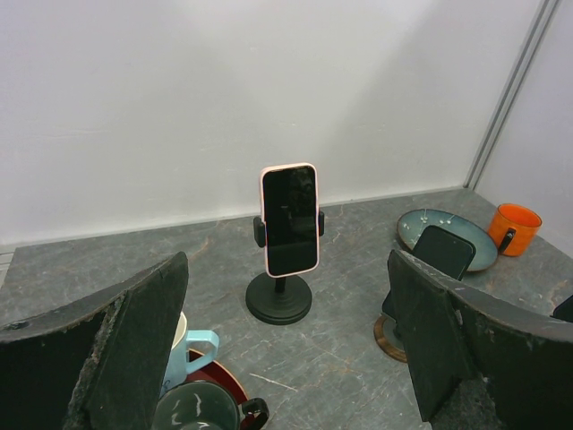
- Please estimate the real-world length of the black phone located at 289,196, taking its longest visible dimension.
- 15.2 centimeters.
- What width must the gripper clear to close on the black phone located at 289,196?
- 7.2 centimeters.
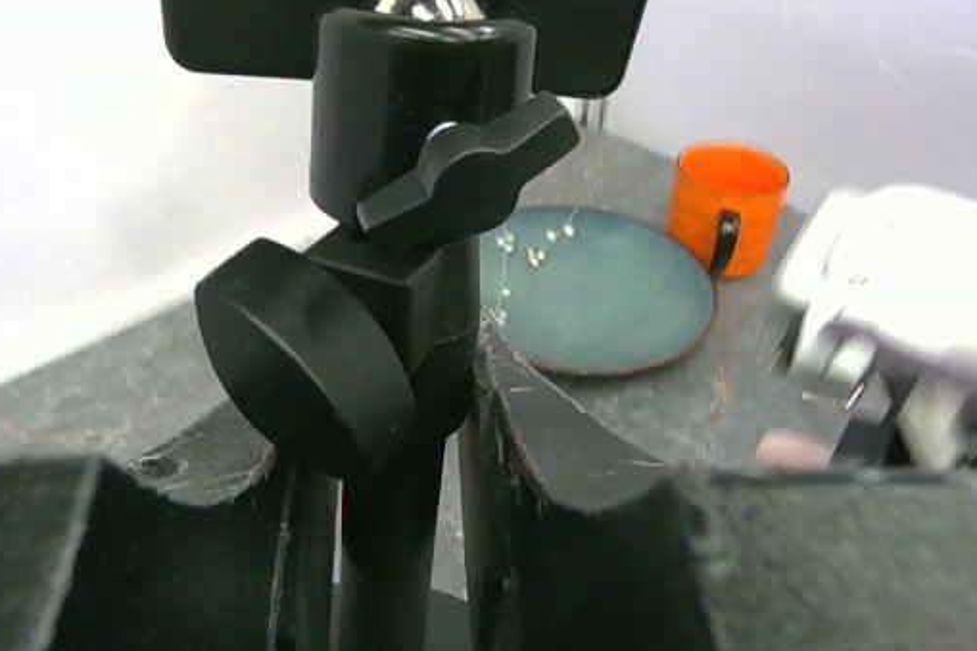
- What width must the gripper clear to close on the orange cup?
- 8.1 centimeters.
